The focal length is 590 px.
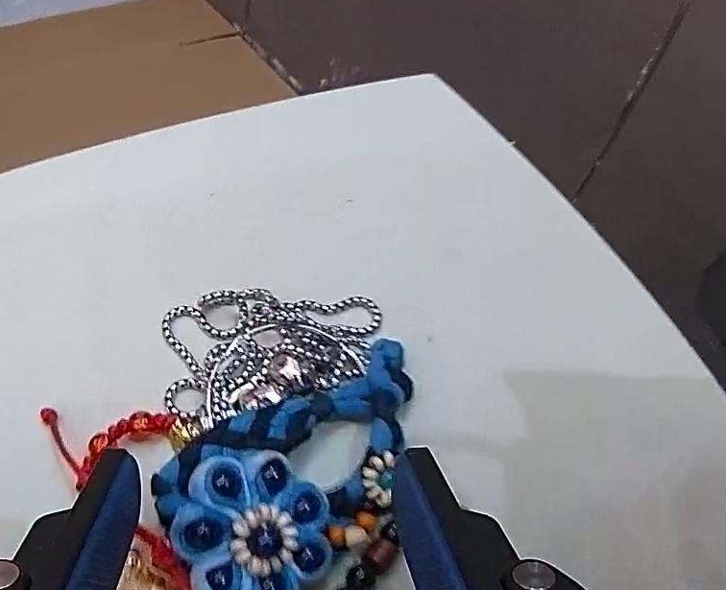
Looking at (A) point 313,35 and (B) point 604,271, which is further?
(A) point 313,35

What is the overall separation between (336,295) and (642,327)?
0.126 m

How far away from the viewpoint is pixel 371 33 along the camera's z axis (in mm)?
814

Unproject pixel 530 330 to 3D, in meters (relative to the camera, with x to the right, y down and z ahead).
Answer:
(0.060, 0.012, 0.205)

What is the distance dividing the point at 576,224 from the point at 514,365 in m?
0.087

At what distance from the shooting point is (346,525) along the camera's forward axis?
0.143 meters

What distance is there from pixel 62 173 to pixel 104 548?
6.14 inches

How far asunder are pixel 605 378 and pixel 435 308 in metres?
0.069

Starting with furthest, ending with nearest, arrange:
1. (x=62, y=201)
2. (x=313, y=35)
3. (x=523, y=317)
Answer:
1. (x=313, y=35)
2. (x=523, y=317)
3. (x=62, y=201)

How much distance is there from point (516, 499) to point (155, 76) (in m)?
1.007

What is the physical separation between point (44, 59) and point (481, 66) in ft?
2.610

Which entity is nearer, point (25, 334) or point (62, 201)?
point (25, 334)

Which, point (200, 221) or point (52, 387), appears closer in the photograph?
point (52, 387)

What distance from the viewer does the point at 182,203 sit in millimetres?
200

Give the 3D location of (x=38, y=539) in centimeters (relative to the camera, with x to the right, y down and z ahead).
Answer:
(-4.9, 3.9, 7.7)

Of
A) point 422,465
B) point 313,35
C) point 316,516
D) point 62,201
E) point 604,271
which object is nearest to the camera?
point 422,465

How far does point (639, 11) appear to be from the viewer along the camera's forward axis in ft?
1.622

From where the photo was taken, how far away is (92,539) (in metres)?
0.081

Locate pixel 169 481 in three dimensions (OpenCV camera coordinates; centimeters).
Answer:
(-4.4, 4.4, 12.8)

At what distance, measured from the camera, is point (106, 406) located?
0.488 ft

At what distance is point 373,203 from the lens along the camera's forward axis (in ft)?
0.731

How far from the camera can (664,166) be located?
1.774 ft

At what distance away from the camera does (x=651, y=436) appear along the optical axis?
19.1cm
